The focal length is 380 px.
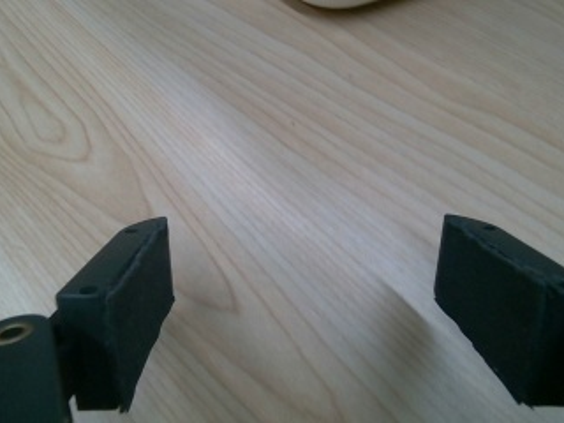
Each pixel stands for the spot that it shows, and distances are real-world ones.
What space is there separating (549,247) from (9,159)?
18.8 centimetres

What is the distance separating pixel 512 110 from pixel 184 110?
0.441ft

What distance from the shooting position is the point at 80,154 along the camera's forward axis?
0.137 metres

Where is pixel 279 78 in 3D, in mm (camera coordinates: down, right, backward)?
(-57, -1, -163)

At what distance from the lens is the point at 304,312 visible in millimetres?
112

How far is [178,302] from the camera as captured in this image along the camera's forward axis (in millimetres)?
111

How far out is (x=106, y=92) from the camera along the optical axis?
154mm

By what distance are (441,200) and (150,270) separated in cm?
10.2

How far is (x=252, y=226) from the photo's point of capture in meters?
0.126

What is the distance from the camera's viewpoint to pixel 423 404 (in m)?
0.102

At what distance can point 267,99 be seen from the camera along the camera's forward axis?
0.511 ft

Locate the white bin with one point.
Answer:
[342, 4]

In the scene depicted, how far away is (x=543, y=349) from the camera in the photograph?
2.55 inches

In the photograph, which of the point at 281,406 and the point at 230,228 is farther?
the point at 230,228

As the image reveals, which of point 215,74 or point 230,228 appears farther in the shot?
point 215,74

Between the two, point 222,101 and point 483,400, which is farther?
point 222,101

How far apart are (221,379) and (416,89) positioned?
0.447ft

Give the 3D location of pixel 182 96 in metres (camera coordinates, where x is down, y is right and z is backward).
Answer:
(-0.047, -0.041, -0.155)
